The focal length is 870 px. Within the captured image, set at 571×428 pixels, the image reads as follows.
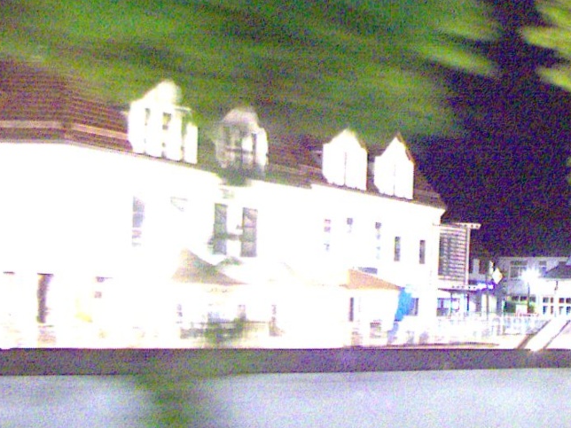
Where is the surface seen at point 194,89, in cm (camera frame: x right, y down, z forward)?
(-52, -69, 530)

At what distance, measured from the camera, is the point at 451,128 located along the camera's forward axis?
573cm

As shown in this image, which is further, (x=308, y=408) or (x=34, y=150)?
(x=34, y=150)

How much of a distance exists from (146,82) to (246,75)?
0.68m

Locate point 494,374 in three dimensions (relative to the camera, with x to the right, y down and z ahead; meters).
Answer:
(2.05, 1.50, 8.32)

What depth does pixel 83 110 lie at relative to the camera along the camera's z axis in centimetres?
3283

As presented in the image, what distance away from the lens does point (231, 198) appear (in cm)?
527

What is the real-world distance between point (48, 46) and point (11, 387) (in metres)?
2.50

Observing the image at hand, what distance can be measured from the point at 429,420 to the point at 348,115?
4.07 metres

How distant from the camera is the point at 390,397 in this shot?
7.76 metres

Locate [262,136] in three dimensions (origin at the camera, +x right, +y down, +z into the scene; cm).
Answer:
(-12, -42, 519)

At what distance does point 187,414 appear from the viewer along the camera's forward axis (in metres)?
5.11

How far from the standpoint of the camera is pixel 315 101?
4.92 metres

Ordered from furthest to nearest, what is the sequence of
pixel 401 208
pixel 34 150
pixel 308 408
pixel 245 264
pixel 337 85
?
pixel 401 208
pixel 34 150
pixel 308 408
pixel 245 264
pixel 337 85

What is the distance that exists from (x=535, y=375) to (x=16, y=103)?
27.8m

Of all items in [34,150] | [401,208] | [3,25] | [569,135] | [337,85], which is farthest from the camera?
[401,208]

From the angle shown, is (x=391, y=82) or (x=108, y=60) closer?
(x=391, y=82)

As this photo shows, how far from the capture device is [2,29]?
4.10 meters

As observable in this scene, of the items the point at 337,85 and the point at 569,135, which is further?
the point at 569,135

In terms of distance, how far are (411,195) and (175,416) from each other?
43.9 meters

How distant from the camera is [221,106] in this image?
16.7ft

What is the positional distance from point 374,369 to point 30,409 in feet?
9.66

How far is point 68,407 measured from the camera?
6414mm
